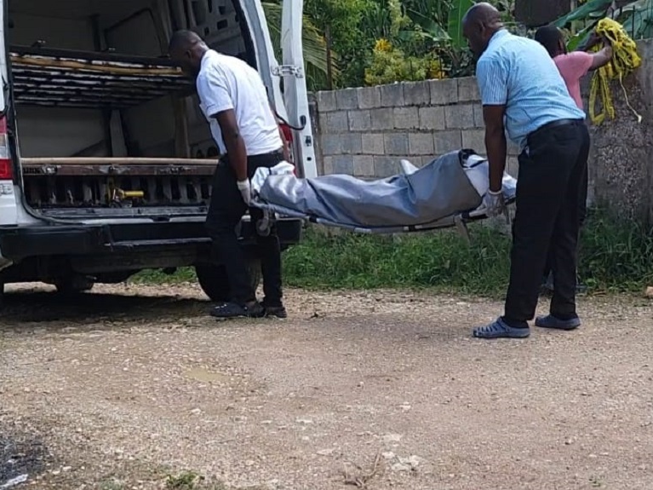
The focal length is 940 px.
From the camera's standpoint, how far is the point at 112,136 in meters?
8.38

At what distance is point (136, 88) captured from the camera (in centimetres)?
743

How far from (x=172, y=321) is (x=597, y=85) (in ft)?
10.5

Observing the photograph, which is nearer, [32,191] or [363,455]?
[363,455]

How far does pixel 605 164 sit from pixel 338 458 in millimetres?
3885

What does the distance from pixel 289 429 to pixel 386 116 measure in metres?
5.39

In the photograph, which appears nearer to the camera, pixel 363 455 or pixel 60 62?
pixel 363 455

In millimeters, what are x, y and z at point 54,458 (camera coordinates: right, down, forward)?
(-940, 738, 3304)

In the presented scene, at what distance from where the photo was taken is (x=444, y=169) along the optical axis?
15.6 feet

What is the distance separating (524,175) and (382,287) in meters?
2.63

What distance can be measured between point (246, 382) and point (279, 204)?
131 centimetres

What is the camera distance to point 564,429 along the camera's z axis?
133 inches

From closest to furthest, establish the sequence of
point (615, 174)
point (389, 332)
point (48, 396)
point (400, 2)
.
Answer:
point (48, 396)
point (389, 332)
point (615, 174)
point (400, 2)

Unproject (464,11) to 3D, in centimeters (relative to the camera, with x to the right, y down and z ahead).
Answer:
(132, -224, 902)

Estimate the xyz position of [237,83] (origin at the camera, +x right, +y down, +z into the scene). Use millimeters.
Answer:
(-488, -889, 5242)

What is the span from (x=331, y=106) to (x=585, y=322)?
15.2 feet

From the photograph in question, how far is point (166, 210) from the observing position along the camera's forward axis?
592 cm

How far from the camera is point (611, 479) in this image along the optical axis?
2.93m

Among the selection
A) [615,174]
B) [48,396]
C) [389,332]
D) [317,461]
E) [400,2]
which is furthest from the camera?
[400,2]

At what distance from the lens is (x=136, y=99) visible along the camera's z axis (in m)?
7.91

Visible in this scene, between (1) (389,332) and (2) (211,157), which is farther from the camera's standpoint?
(2) (211,157)

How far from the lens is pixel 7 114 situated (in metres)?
5.02

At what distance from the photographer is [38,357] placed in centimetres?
478
